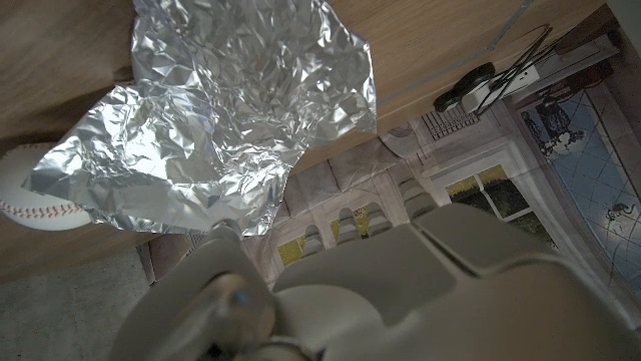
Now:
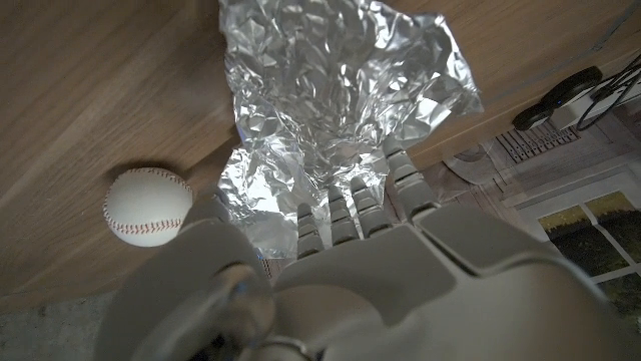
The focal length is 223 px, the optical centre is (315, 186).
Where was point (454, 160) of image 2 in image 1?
[387, 136]
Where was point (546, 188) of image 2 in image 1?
[453, 161]
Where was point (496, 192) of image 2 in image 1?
[418, 164]
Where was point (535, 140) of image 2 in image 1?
[449, 121]
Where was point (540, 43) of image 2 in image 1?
[447, 41]
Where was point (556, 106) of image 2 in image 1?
[464, 93]
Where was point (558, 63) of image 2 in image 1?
[463, 58]
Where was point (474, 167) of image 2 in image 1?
[403, 143]
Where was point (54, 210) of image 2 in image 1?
out of view
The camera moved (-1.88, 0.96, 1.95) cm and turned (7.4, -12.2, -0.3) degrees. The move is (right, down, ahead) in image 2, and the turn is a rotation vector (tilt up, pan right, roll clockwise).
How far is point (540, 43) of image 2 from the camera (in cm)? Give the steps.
In image 1: (447, 41)
Lens distortion: small, but non-square pixels can throw off triangulation
Depth by eye ≈ 26.2 cm
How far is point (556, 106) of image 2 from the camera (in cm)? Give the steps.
In image 1: (464, 93)
Lens distortion: small, but non-square pixels can throw off triangulation
Depth by eye ≈ 42.5 cm
